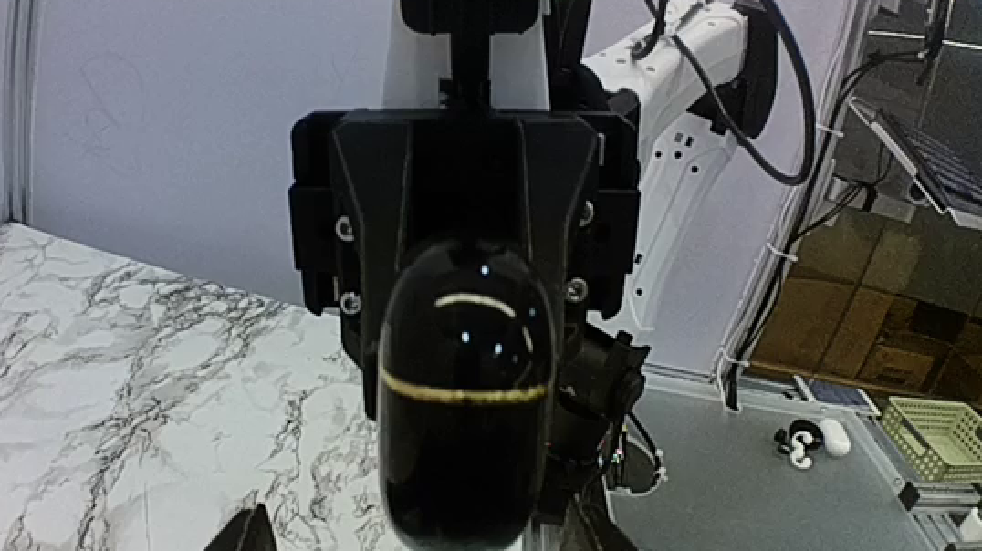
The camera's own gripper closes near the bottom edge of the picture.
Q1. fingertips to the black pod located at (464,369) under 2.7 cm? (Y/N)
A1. N

